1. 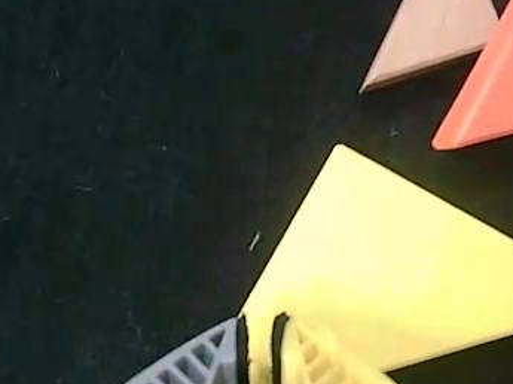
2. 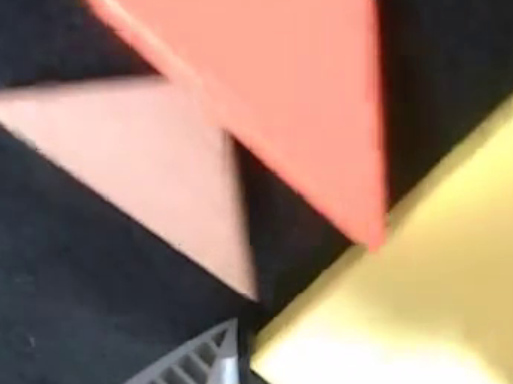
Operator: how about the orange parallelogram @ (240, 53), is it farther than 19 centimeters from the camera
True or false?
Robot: false
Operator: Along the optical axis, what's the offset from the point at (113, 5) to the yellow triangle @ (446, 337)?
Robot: ~3.2 centimeters
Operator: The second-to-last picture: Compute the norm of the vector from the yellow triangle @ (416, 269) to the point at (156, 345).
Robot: ~5.6 centimeters
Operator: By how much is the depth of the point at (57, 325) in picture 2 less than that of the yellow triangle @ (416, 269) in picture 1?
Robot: 2.2 centimeters
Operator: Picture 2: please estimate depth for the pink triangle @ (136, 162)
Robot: ~9.9 centimeters
